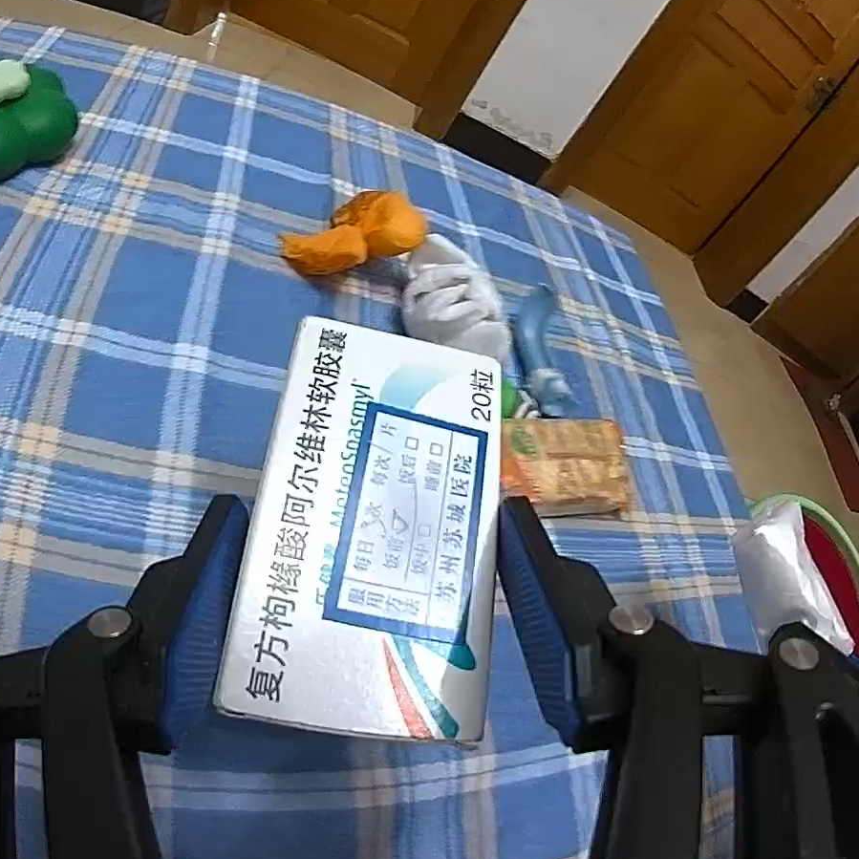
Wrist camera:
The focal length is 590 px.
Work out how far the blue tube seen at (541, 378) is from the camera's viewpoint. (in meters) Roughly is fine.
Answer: 0.28 m
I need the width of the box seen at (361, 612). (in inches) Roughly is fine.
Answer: 2 in
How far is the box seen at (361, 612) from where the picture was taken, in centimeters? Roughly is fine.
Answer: 10 cm
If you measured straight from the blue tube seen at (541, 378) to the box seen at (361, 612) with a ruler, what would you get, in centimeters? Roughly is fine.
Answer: 20 cm
